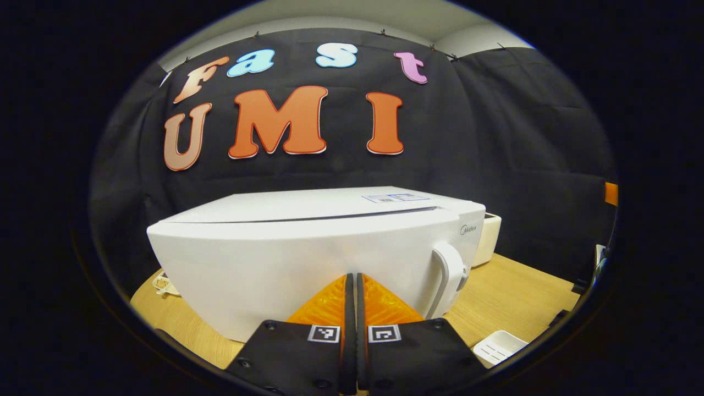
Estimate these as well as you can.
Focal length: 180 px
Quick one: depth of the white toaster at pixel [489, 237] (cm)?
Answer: It's 35.4 centimetres away.
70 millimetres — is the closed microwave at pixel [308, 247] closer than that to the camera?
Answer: no
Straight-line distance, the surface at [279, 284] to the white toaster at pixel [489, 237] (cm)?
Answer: My estimate is 49.0 centimetres.
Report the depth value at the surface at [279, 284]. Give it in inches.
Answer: About 5.2 inches.
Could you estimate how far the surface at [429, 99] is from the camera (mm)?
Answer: Roughly 650 millimetres.
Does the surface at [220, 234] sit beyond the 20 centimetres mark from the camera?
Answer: no
